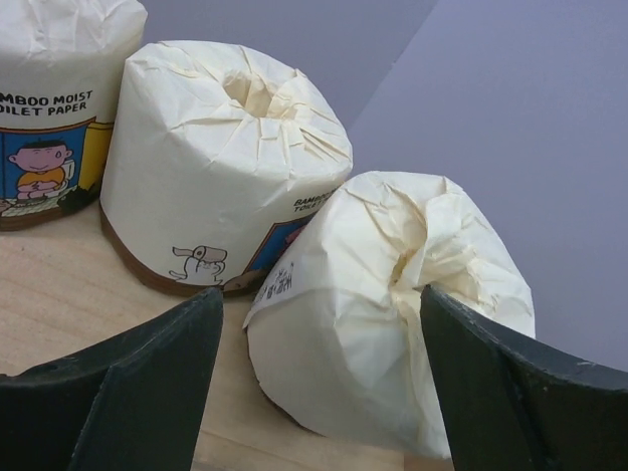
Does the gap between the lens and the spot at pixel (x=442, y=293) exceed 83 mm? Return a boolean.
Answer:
True
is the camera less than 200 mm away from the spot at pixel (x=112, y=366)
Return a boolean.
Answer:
True
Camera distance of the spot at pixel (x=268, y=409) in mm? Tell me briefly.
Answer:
Its depth is about 225 mm.
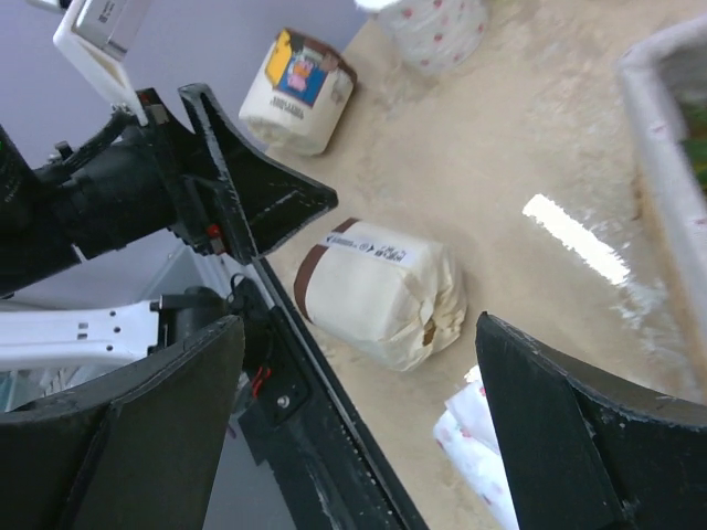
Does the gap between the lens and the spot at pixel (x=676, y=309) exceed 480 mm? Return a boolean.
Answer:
False
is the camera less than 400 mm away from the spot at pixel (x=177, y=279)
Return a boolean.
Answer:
False
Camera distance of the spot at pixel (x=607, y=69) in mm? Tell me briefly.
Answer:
Its depth is about 394 mm.
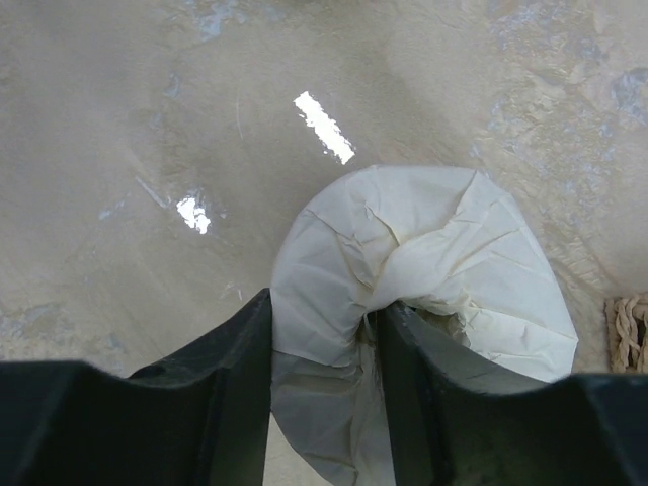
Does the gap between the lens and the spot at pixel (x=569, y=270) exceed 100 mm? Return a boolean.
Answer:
True
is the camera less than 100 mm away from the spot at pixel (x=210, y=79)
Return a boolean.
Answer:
False
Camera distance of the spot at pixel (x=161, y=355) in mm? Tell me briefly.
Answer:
Its depth is about 249 mm.
